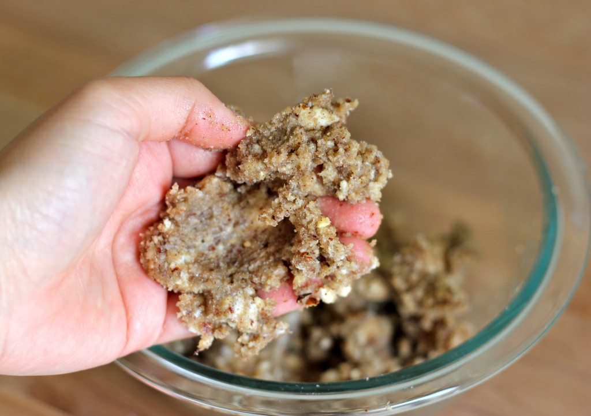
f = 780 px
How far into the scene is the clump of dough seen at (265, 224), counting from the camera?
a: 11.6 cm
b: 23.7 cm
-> b
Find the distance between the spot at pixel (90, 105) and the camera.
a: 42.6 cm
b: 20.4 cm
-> b
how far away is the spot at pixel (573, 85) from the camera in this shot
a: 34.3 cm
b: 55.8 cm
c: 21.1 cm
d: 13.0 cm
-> a
